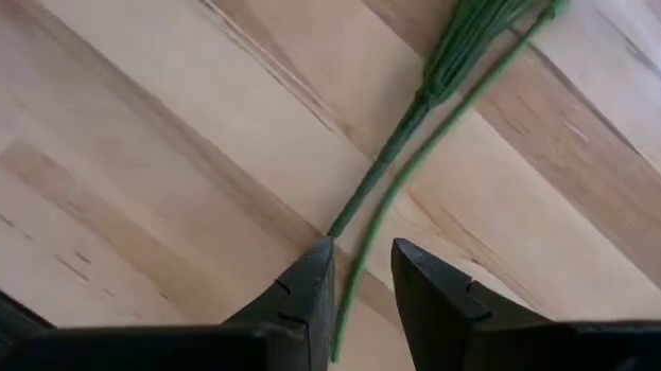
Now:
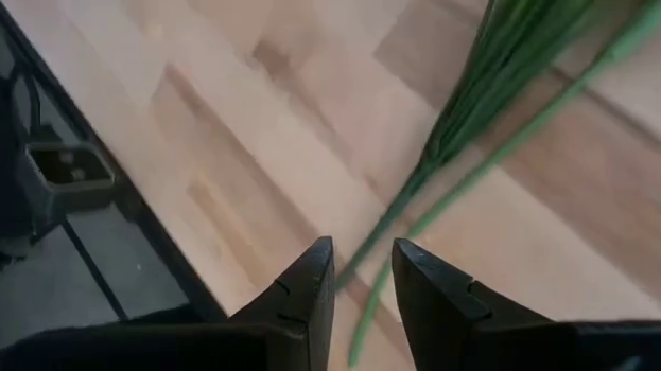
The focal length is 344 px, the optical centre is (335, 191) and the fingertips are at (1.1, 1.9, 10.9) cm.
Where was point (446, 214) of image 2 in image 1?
[427, 160]
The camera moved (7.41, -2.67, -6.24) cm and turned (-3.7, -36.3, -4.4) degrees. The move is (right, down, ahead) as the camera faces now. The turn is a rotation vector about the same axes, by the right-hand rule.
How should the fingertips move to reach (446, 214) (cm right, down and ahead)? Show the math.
In image 1: (427, 160)
Lens distortion: small
With the camera's turn undone = (427, 160) rotated by (3.7, 36.3, 4.4) degrees = (773, 136)
Shift in x = 773 - 446 = 327 px
Pixels from centre = 773 - 335 = 438 px
Depth = (focal length * move right - pixels from centre * move ahead) / shift = (344 * 7.41 - 438 * (-6.24)) / 327 = (2549.04 - (-2733.12)) / 327 = 5282.16 / 327 = 16.2 cm
Right of the camera = (x - centre x) * depth / focal length = (446 - 335) * 16.2 / 344 = 5.2 cm
Down from the camera = (y - centre y) * depth / focal length = (214 - 191) * 16.2 / 344 = 1.1 cm
Offset = (right, down, depth) - fingertips = (5.2, 1.1, 16.2) - (1.1, 1.9, 10.9) = (4.1, -0.8, 5.3) cm
Would the fingertips close on that exact spot? no
